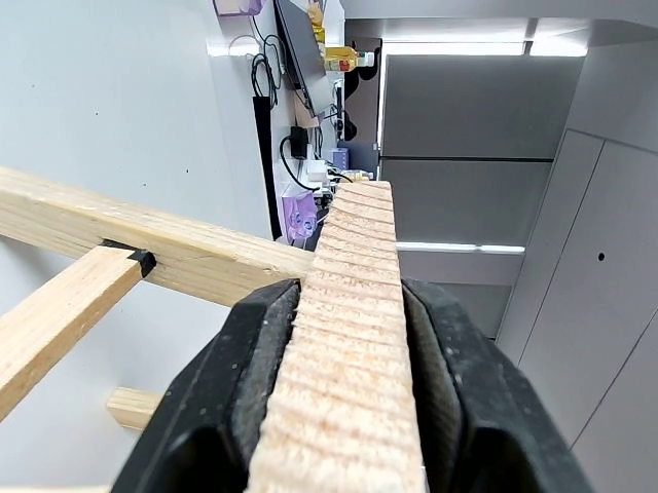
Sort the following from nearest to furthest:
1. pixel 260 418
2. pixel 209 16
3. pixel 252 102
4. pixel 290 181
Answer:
pixel 260 418
pixel 209 16
pixel 252 102
pixel 290 181

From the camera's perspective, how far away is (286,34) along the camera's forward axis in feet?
2.111

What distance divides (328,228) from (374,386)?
0.196 feet

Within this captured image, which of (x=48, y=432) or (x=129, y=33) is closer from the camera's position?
(x=48, y=432)

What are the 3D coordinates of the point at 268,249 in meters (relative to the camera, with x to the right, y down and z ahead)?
(-0.029, -0.007, 0.125)

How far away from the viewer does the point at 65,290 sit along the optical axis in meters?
0.116

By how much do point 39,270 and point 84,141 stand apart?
10.1cm

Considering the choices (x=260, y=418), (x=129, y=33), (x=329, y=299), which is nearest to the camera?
(x=260, y=418)

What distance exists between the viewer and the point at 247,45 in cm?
51.5

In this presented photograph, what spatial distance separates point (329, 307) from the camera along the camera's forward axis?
0.078m

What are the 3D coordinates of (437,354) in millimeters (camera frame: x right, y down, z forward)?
(19, 17, 61)

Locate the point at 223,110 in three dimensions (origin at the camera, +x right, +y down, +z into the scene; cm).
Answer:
(-16.6, -22.3, 44.7)

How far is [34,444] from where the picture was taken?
0.649ft

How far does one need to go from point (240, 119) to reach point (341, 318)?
51.6 centimetres

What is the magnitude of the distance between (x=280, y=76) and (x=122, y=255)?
2.239 feet

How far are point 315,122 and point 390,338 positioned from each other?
33.93 inches

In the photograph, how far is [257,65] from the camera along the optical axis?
1.825ft

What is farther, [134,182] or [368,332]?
[134,182]

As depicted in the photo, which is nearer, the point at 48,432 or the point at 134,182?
the point at 48,432

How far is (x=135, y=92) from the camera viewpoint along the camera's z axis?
28.2 centimetres

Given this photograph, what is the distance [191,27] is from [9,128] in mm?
268

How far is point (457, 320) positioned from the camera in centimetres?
6.8

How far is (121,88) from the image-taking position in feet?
0.871
